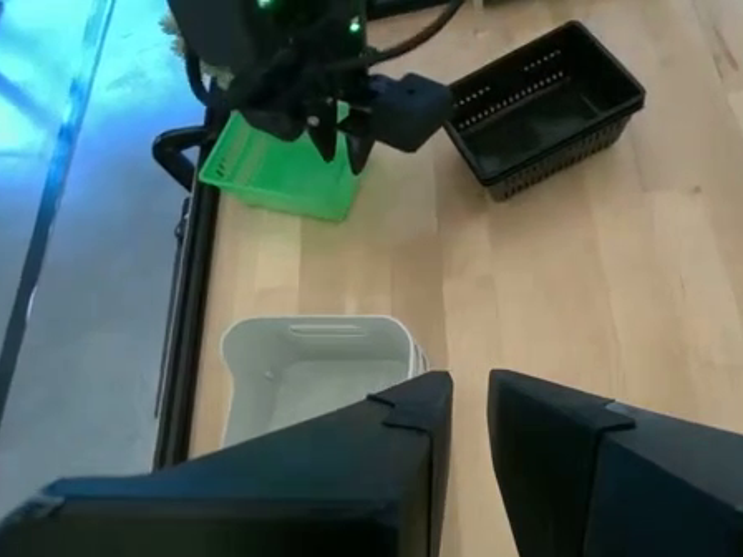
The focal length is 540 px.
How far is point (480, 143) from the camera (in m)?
0.546
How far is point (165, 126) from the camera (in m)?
1.795
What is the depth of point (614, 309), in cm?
45.8
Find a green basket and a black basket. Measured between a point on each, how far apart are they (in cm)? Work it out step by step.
Green basket: at (271, 171), depth ≈ 60.6 cm
Black basket: at (546, 105), depth ≈ 54.7 cm
Gap across the image ≈ 30.2 cm
Depth gap = 60.6 - 54.7 = 5.9 cm
Distance = sqrt(gap across the image^2 + depth gap^2) = sqrt(30.2^2 + 5.9^2) = 30.8 cm
